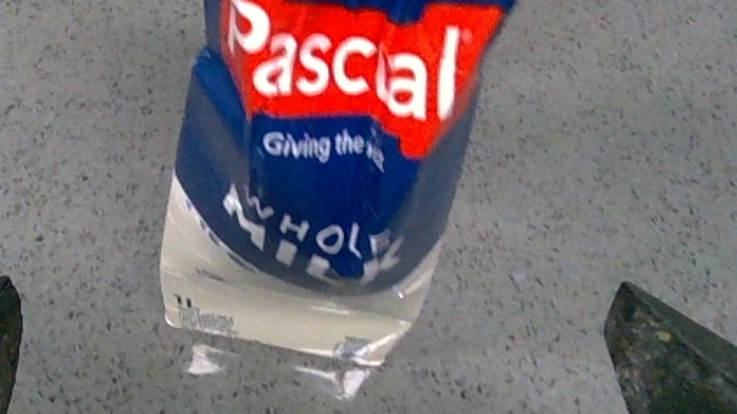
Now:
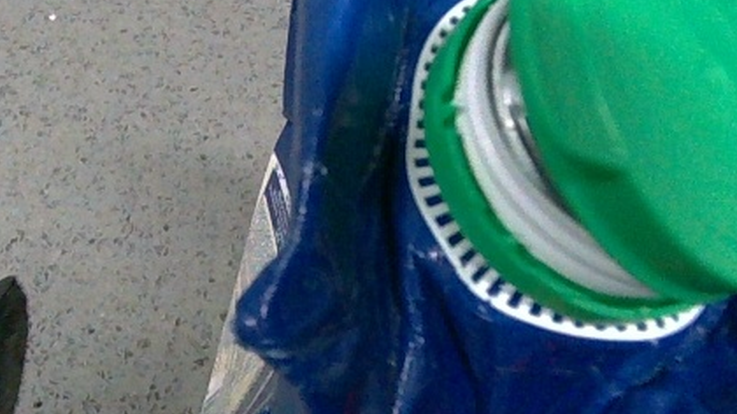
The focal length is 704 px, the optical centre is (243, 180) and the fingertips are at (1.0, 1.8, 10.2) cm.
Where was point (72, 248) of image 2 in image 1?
[65, 111]
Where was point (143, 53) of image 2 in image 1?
out of view
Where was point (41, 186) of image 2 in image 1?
[34, 61]
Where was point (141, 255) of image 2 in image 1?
[127, 114]
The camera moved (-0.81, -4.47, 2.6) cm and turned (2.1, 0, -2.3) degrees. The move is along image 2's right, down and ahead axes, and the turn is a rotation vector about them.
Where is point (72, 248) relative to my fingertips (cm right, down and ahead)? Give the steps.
Same point in image 1: (65, 111)
Lens distortion: small
With the camera's turn undone = (65, 111) rotated by (-2.1, 0, 2.3) degrees = (68, 130)
Disparity in y = 130 - 248 = -118 px
Pixels from centre = 130 - 180 = -50 px
Depth = (focal length * move down - pixels from centre * move ahead) / disparity = (704 * (-4.47) - (-50) * 2.6) / (-118) = (-3146.88 - (-130)) / (-118) = -3016.88 / (-118) = 25.6 cm
Right of the camera = (x - centre x) * depth / focal length = (72 - 243) * 25.6 / 704 = -6.2 cm
Down from the camera = (y - centre y) * depth / focal length = (248 - 180) * 25.6 / 704 = 2.5 cm
From the fingertips = (right, down, depth) - fingertips = (-6.2, 2.5, 25.6) - (1.0, 1.8, 10.2) = (-7.2, 0.7, 15.4) cm
Between the fingers? no
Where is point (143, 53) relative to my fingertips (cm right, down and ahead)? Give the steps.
Same point in image 1: out of view, so can't triangulate
Estimated depth ≈ 30.8 cm
Right of the camera = (x - centre x) * depth / focal length = (143 - 243) * 30.8 / 704 = -4.4 cm
Down from the camera = (y - centre y) * depth / focal length = (53 - 180) * 30.8 / 704 = -5.6 cm
From the fingertips = (right, down, depth) - fingertips = (-4.4, -5.6, 30.8) - (1.0, 1.8, 10.2) = (-5.4, -7.4, 20.6) cm
Between the fingers? no
